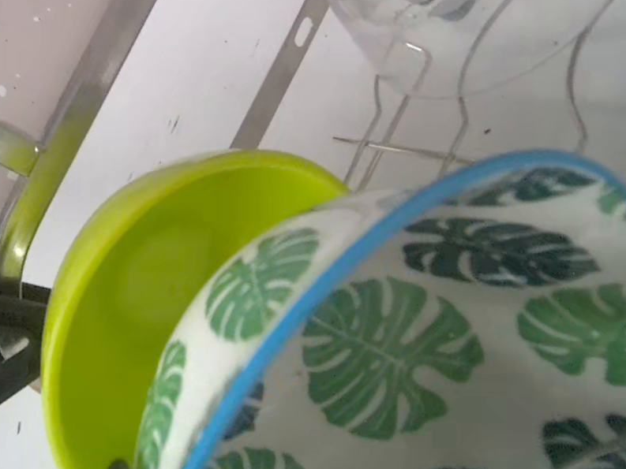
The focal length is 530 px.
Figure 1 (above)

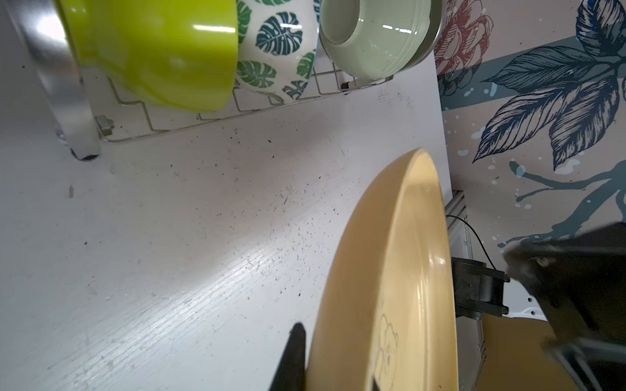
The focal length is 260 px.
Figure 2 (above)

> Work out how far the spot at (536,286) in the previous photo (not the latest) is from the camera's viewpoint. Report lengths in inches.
5.7 inches
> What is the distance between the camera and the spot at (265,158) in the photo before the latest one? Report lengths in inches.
5.8 inches
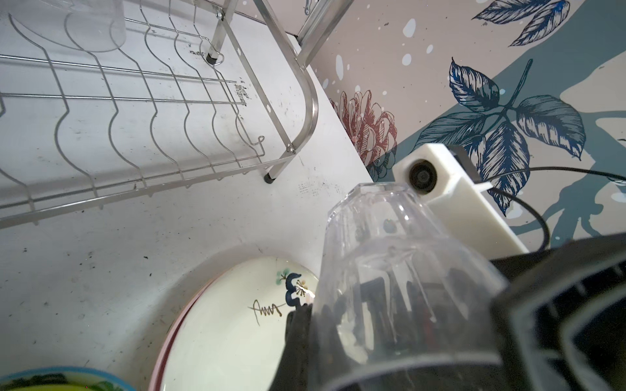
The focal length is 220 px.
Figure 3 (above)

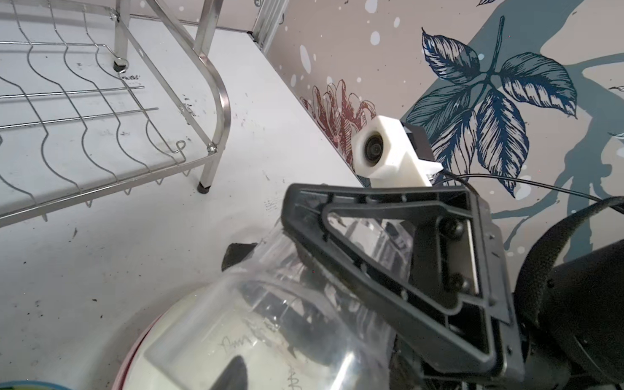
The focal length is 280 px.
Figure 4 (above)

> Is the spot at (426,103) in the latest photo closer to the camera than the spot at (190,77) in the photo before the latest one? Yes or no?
no
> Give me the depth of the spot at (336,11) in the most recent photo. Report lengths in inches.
25.4 inches
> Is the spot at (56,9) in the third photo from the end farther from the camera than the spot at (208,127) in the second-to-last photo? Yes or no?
no
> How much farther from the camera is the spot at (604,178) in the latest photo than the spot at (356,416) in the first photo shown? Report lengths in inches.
11.5 inches
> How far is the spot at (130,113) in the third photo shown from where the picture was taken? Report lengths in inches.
10.6 inches
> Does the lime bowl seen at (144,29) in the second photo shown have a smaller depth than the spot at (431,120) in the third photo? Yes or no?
yes
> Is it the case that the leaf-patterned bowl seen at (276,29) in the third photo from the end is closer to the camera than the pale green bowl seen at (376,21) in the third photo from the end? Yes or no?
yes
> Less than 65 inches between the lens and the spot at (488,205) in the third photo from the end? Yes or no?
yes
